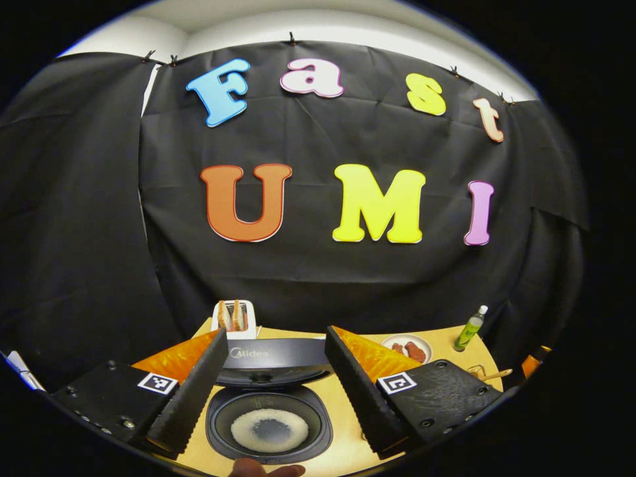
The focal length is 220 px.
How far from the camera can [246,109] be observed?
60.4cm

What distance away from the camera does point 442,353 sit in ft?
1.79

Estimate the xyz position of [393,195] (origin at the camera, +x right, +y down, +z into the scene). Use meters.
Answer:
(0.270, -0.171, 0.698)

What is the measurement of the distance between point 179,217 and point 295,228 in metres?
0.43

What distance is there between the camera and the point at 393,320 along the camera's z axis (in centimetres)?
79.6

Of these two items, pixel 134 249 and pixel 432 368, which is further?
pixel 134 249

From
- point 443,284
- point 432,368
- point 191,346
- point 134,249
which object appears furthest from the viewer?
point 443,284

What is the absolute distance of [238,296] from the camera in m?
0.73

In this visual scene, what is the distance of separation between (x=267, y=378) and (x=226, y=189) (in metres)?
0.65

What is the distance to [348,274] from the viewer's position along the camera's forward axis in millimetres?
744

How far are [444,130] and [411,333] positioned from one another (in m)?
0.91

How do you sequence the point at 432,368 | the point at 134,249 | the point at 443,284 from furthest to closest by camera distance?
the point at 443,284 → the point at 134,249 → the point at 432,368

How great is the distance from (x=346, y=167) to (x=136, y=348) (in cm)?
115.1

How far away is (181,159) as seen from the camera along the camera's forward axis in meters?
0.61

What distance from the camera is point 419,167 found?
67.9 cm

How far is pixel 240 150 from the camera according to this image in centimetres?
64.5

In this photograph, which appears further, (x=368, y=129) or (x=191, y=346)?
(x=368, y=129)

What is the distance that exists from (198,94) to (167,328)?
1.17 m

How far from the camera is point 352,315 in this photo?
2.546 feet

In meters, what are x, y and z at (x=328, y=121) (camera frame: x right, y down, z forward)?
(0.055, -0.459, 0.633)

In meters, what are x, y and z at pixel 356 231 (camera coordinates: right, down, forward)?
(0.132, -0.027, 0.720)

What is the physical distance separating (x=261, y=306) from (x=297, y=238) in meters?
0.33
